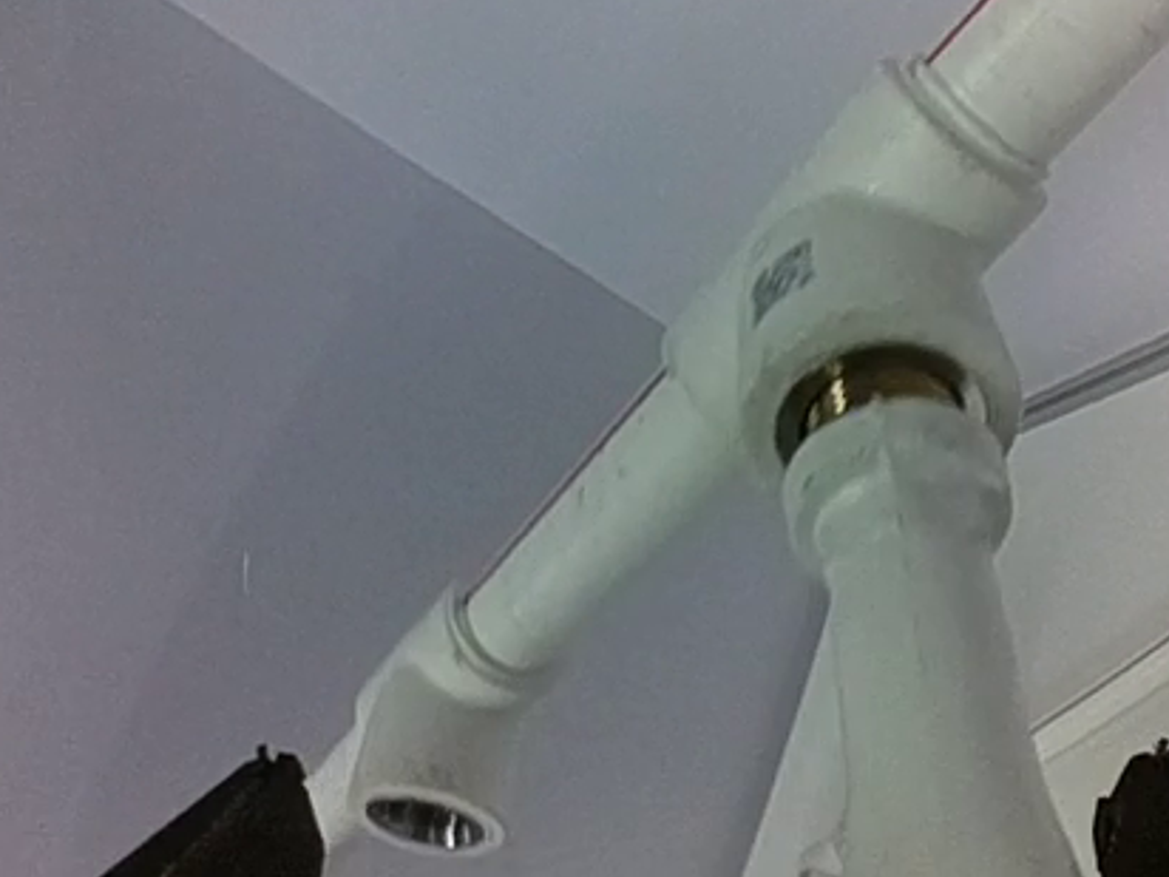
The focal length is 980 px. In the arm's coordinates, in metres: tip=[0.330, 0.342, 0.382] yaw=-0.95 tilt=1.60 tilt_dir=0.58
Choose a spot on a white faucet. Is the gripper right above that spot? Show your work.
White faucet: at (934, 702)
Spot straight below the gripper: right of the image
Error right in the image ≈ 0.029 m, after correcting for the viewing angle (in raw pixels, the point is left of the landing spot)
Error up in the image ≈ -0.005 m
Image right, in the arm's axes = (cos(yaw), sin(yaw)) = (cos(-0.95), sin(-0.95)) = (0.582, -0.813)
Image up, in the arm's axes = (-sin(yaw), cos(yaw)) = (0.813, 0.582)
Move = error right × image right + error up × image up = 0.029 × (0.582, -0.813) + (-0.005) × (0.813, 0.582) = (0.013, -0.026) m
New position = tip + move = (0.330, 0.342) + (0.013, -0.026) = (0.343, 0.316) m
Distance to move = √(0.013² + (-0.026)²) = 0.029 m
Lined up (within 0.02 m)? 0.029 ≥ 0.02, so no
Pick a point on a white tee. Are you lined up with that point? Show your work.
White tee: at (844, 276)
Spot straight below the gripper: right of the image
Error right in the image ≈ 0.043 m, after correcting for the viewing angle (in raw pixels, the point is left of the landing spot)
Error up in the image ≈ 0.050 m
Image right, in the arm's axes = (cos(yaw), sin(yaw)) = (cos(-0.95), sin(-0.95)) = (0.582, -0.813)
Image up, in the arm's axes = (-sin(yaw), cos(yaw)) = (0.813, 0.582)
Move = error right × image right + error up × image up = 0.043 × (0.582, -0.813) + 0.050 × (0.813, 0.582) = (0.066, -0.006) m
New position = tip + move = (0.330, 0.342) + (0.066, -0.006) = (0.396, 0.336) m
Distance to move = √(0.066² + (-0.006)²) = 0.066 m
Lined up (within 0.02 m)? 0.066 ≥ 0.02, so no
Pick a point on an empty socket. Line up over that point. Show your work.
Empty socket: at (427, 815)
Spot straight below the gripper: right of the image
Error right in the image ≈ -0.121 m
Error up in the image ≈ 0.077 m
Image right, in the arm's axes = (cos(yaw), sin(yaw)) = (cos(-0.95), sin(-0.95)) = (0.582, -0.813)
Image up, in the arm's axes = (-sin(yaw), cos(yaw)) = (0.813, 0.582)
Move = error right × image right + error up × image up = -0.121 × (0.582, -0.813) + 0.077 × (0.813, 0.582) = (-0.008, 0.143) m
New position = tip + move = (0.330, 0.342) + (-0.008, 0.143) = (0.322, 0.485) m
Distance to move = √((-0.008)² + 0.143²) = 0.143 m
Lined up to begin with (within 0.02 m)? 0.143 ≥ 0.02, so no
